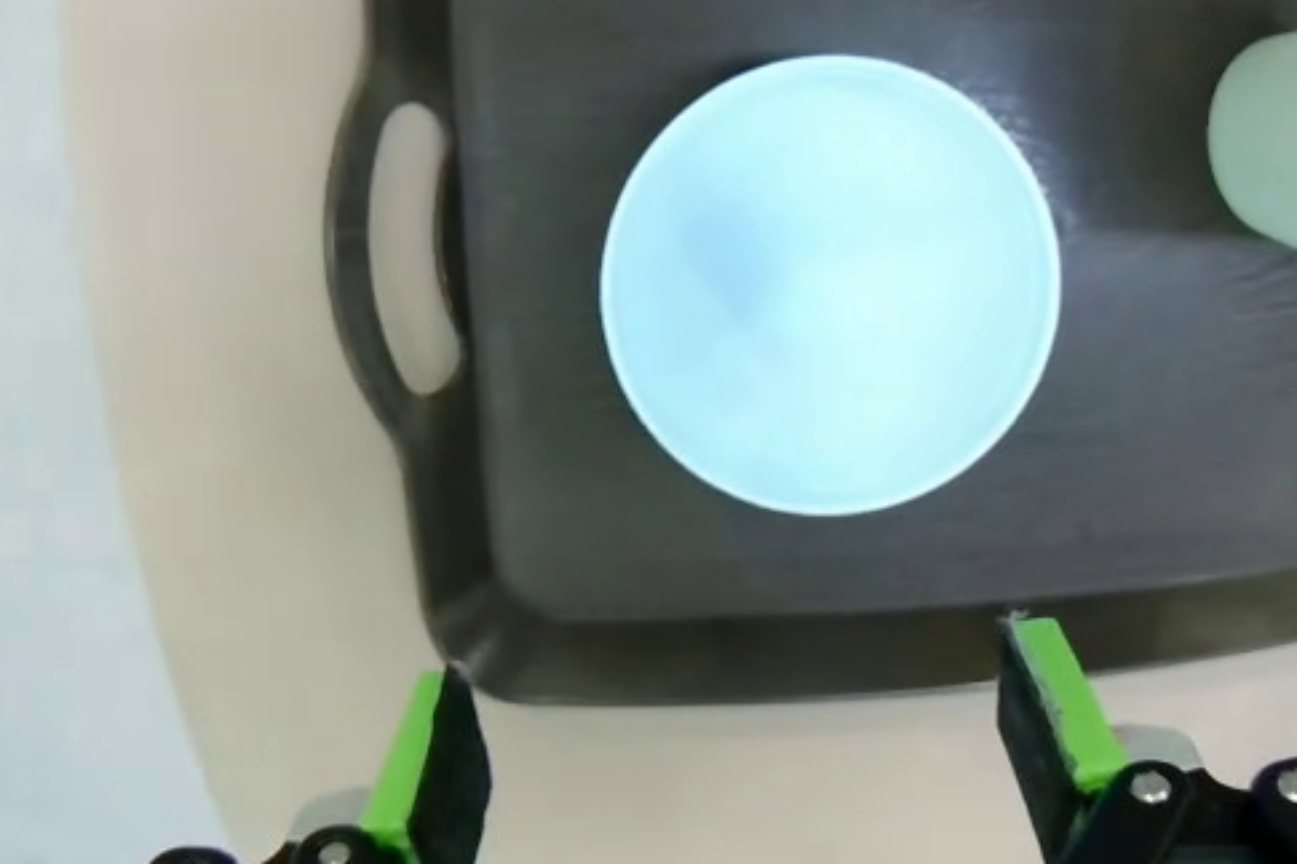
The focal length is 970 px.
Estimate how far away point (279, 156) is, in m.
0.271
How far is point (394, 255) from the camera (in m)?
0.281
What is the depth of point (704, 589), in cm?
31.4
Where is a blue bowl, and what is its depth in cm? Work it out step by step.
Position in the image: (830, 255)
Edge pixels: (600, 286), (1057, 286)
Size in the image = 1057 - 600 = 457 px
Physical size ≈ 13.2 cm
Distance from the camera = focal length * physical size / size in the image = 970 * 13.2 / 457 = 28.0 cm
